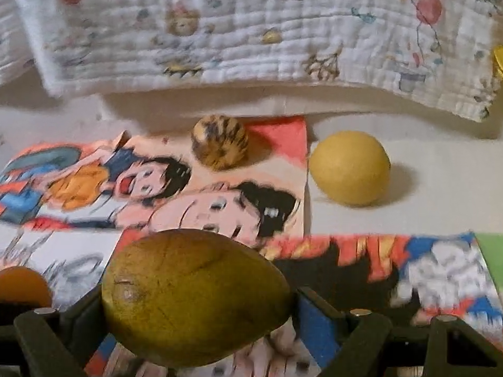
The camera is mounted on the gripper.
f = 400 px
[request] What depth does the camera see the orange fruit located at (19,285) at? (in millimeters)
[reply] Depth: 185 millimeters.
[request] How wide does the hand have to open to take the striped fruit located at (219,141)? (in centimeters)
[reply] About 5.1 centimeters across.
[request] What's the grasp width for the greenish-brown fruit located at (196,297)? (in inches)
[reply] The greenish-brown fruit located at (196,297): about 2.2 inches.
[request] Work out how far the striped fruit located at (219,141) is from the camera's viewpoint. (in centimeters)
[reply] It's 35.0 centimeters away.
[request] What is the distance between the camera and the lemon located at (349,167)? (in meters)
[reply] 0.278 meters or so.
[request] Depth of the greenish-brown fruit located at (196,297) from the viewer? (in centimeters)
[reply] Approximately 11.1 centimeters.
